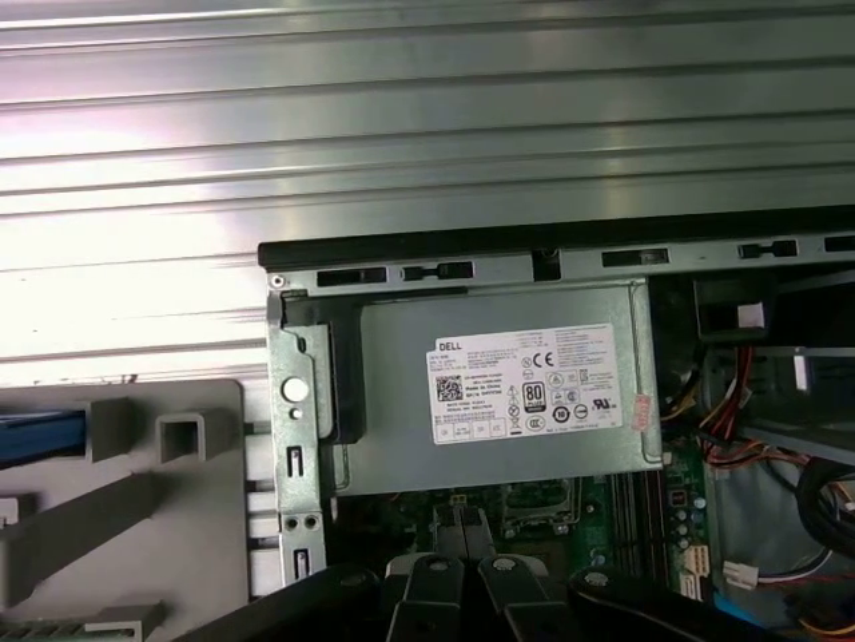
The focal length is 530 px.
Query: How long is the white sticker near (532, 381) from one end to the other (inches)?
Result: 3
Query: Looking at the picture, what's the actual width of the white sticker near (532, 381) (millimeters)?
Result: 42
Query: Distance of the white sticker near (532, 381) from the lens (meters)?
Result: 0.21
